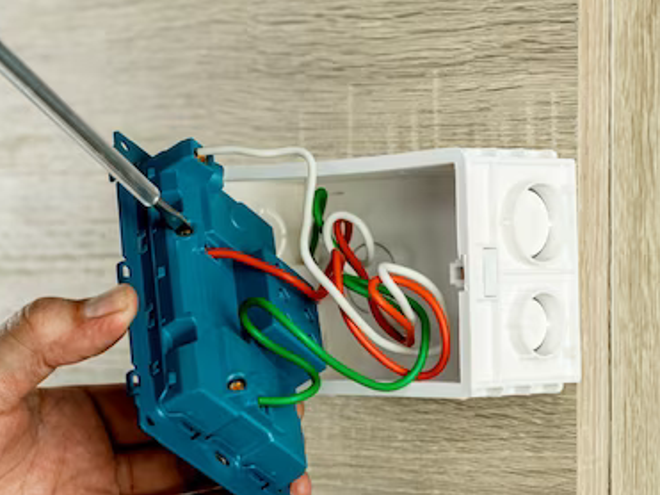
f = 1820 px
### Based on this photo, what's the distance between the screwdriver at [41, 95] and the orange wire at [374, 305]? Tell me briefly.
My estimate is 13.7 cm.

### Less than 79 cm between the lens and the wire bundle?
Yes

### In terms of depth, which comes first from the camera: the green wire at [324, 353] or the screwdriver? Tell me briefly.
The screwdriver is the nearer one.

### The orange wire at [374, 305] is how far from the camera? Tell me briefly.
Approximately 53.2 cm.

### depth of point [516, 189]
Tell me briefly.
53.1 cm from the camera.

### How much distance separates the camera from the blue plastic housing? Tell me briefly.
Its depth is about 51.3 cm.

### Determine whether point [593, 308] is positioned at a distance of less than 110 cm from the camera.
Yes

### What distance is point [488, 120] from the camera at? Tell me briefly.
Approximately 55.8 cm.

